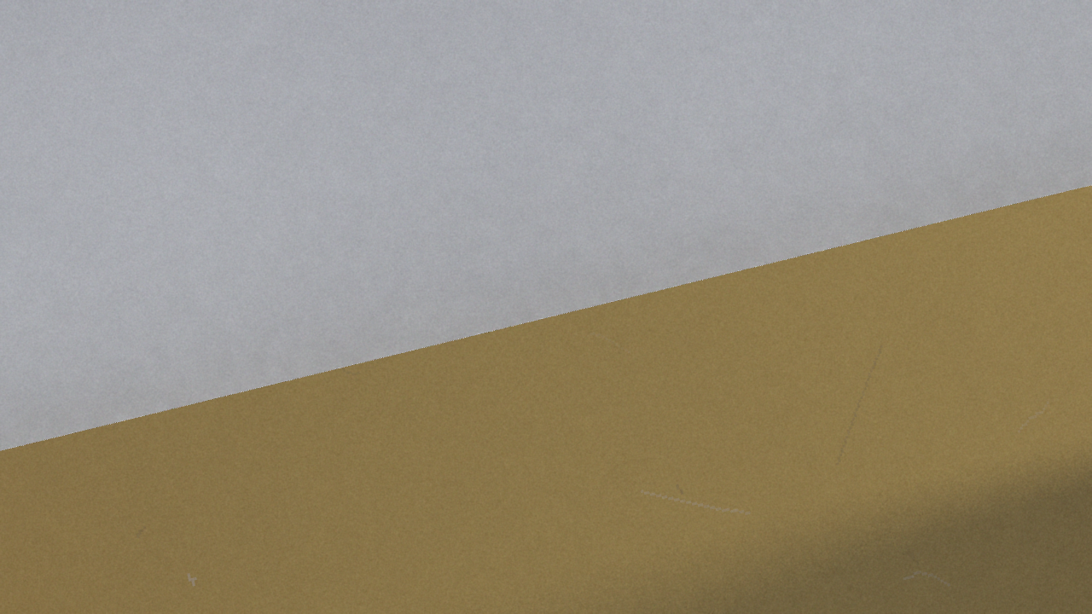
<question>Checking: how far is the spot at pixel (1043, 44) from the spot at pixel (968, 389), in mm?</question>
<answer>Somewhere around 598 millimetres.</answer>
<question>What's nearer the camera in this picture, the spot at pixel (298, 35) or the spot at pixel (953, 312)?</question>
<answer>Closer: the spot at pixel (298, 35)</answer>
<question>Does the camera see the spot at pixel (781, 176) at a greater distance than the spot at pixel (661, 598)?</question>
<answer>No.</answer>
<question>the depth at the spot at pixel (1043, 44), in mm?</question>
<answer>469 millimetres, roughly.</answer>
